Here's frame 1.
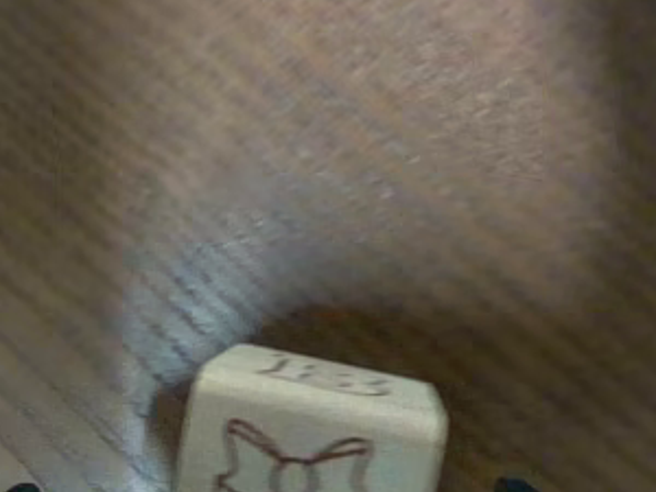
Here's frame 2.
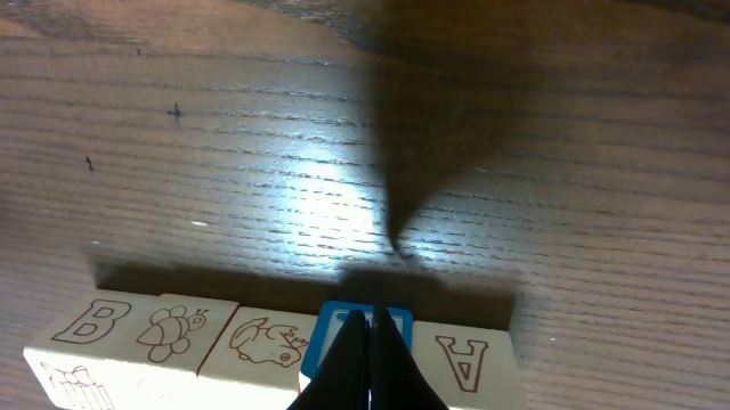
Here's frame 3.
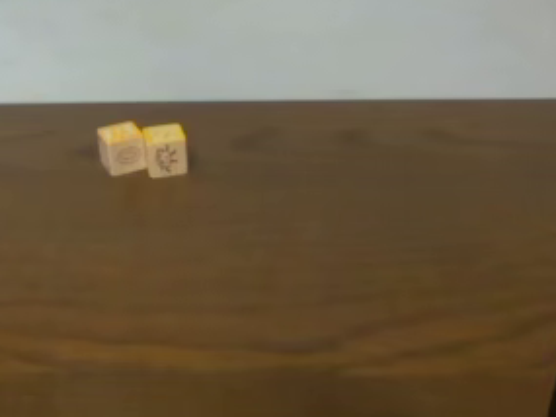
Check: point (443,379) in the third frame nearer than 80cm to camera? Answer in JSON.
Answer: {"result": true}
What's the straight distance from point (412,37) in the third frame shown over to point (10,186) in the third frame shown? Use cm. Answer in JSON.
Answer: {"result_cm": 37.5}
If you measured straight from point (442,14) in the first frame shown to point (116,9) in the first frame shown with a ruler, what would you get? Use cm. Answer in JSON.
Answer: {"result_cm": 5.3}
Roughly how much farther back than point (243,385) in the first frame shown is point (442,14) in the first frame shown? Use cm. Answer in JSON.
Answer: {"result_cm": 2.5}
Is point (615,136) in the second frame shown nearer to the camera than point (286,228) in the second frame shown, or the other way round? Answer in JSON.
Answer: {"result": "point (615,136) in the second frame shown"}
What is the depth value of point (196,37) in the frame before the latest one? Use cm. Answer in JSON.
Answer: {"result_cm": 9.1}
